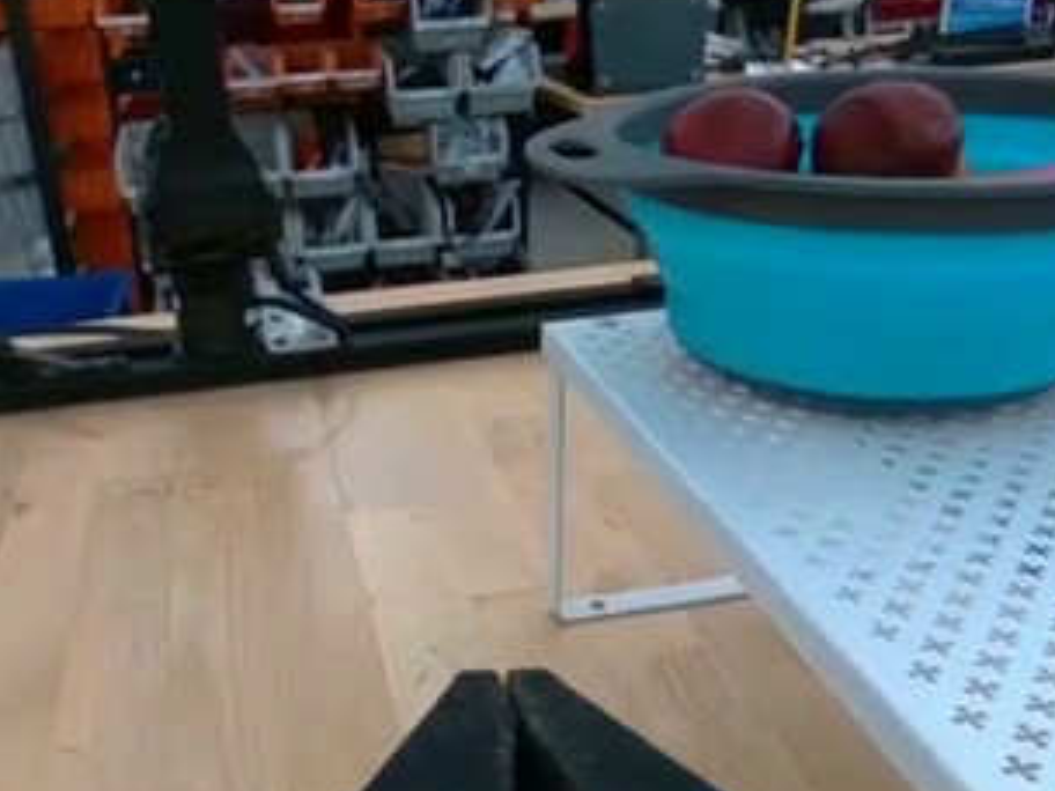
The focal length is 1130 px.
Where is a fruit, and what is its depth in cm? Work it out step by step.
Location: (733, 130)
Endpoints: (666, 121), (801, 132)
Size in pixels = sqrt((801 - 666)^2 + (132 - 121)^2) = 135 px
Physical size ≈ 4.5 cm
Depth = focal length * physical size / size in pixels = 1130 * 4.5 / 135 = 37.7 cm
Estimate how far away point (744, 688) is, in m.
0.463
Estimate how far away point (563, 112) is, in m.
2.366
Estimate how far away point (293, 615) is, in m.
0.532
